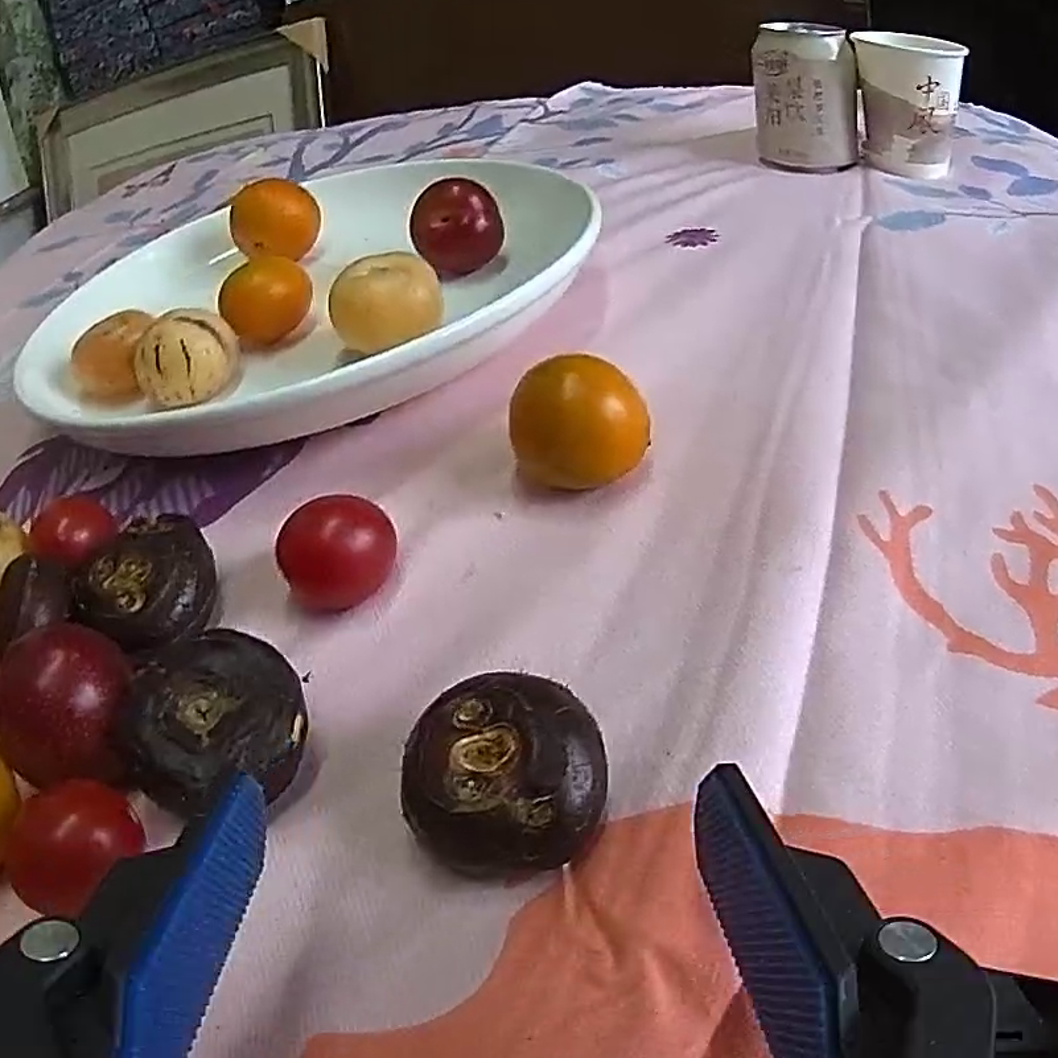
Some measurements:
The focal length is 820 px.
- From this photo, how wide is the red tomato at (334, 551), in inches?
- About 1.1 inches.
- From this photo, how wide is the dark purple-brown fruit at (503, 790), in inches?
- About 1.5 inches.
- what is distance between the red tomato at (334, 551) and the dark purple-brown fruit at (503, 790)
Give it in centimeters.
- About 8.2 centimeters.
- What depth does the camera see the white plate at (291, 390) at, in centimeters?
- About 22.3 centimeters.
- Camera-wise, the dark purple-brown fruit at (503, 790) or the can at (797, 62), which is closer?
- The dark purple-brown fruit.
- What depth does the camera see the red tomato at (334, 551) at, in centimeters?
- About 19.5 centimeters.
